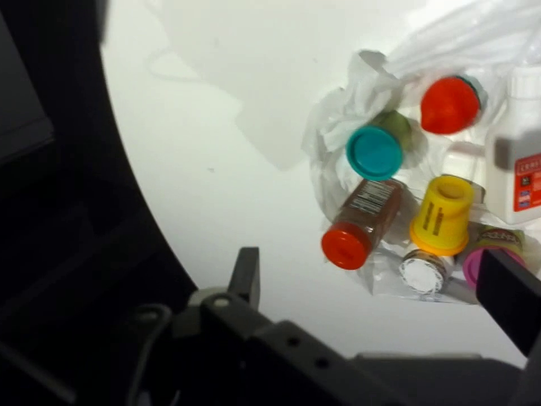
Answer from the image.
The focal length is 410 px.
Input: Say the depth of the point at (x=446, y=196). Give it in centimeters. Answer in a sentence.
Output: The depth of the point at (x=446, y=196) is 34.9 cm.
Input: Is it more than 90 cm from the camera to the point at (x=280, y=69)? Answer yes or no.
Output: No
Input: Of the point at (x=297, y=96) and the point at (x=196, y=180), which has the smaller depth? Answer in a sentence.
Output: Between the point at (x=297, y=96) and the point at (x=196, y=180), the one closer to the camera is the point at (x=297, y=96).
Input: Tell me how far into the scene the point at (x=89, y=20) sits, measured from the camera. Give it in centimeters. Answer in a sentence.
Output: The z-distance from the camera to the point at (x=89, y=20) is 55.3 cm.
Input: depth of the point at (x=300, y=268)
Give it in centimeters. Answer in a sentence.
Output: The distance between the lens and the point at (x=300, y=268) is 59.0 cm.
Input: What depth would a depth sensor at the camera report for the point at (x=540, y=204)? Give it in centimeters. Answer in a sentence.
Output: The point at (x=540, y=204) is at a depth of 31.7 cm.
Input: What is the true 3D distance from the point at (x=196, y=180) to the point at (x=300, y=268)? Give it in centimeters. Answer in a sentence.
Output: The estimated distance from the point at (x=300, y=268) to the point at (x=196, y=180) is 19.8 cm.
